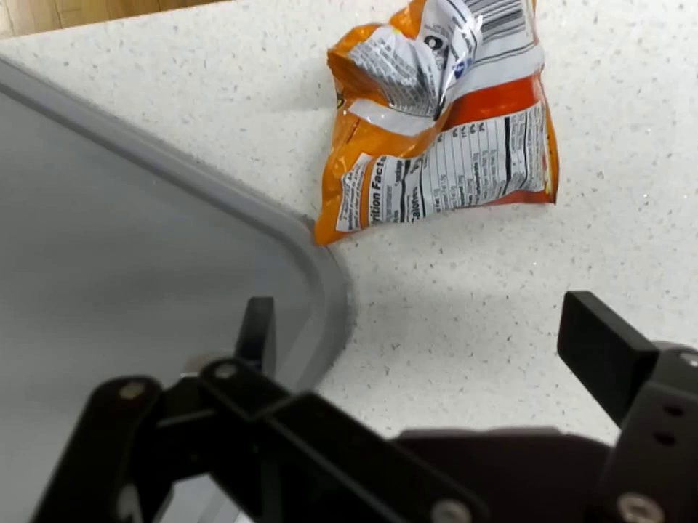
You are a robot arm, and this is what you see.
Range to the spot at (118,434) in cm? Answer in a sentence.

The picture puts the spot at (118,434) at a depth of 9.0 centimetres.

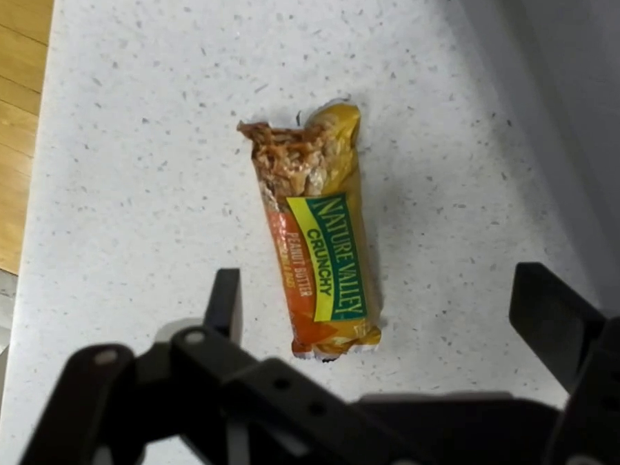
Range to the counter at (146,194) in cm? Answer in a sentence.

The picture puts the counter at (146,194) at a depth of 23.9 centimetres.

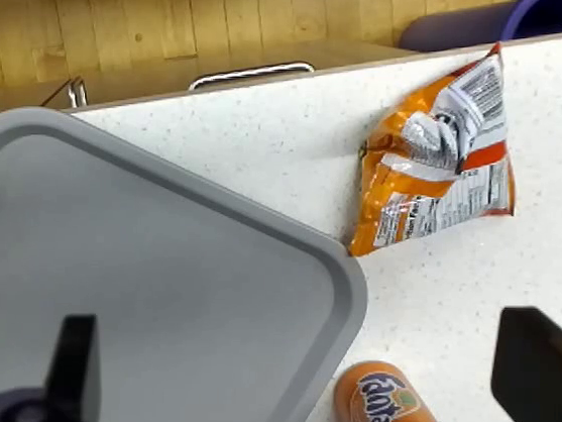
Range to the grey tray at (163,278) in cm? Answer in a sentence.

The picture puts the grey tray at (163,278) at a depth of 52.3 centimetres.

